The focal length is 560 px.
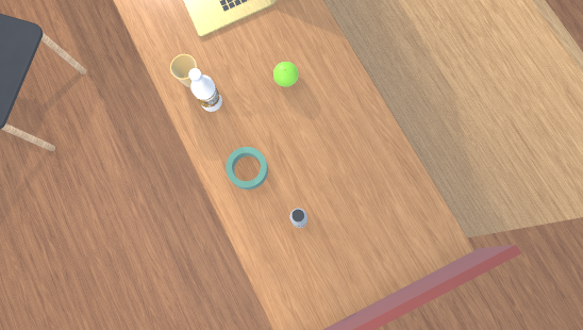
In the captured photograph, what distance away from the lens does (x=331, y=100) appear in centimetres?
153.6

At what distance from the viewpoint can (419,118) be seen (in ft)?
6.407

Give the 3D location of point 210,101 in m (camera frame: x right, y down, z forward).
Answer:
(-0.215, -0.168, 1.456)

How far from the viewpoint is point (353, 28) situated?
213.8 cm

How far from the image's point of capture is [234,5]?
158.2cm

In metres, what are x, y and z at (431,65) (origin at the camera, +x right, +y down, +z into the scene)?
(0.394, -0.283, 1.603)

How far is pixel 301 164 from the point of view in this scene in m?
1.508

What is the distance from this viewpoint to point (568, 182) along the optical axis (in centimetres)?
123.0

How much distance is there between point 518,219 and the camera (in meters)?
1.596

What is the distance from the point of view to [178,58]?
1471mm
